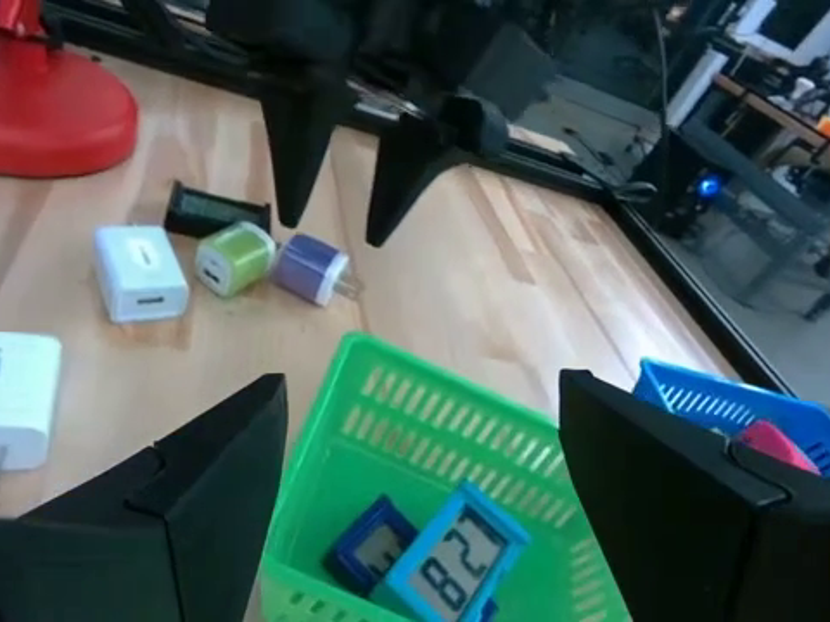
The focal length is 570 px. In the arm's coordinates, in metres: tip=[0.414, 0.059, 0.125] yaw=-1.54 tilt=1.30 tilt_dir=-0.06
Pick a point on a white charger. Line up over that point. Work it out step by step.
White charger: pixel (140, 279)
Spot straight below the gripper: (326, 595)
Gap right in the picture ≈ -0.098 m
Gap up in the picture ≈ 0.145 m
Picture right, in the arm's axes = (cos(yaw), sin(yaw)) = (cos(-1.54), sin(-1.54)) = (0.031, -1.000)
Picture up, in the arm's axes = (-sin(yaw), cos(yaw)) = (1.000, 0.031)
Move = gap right * picture right + gap up * picture up = -0.098 * (0.031, -1.000) + 0.145 * (1.000, 0.031) = (0.142, 0.102) m
New position = tip + move = (0.414, 0.059) + (0.142, 0.102) = (0.556, 0.161) m
Distance to move = sqrt(0.142^2 + 0.102^2) = 0.175 m
Lined up already (within 0.02 m)? 0.175 >= 0.02, so no
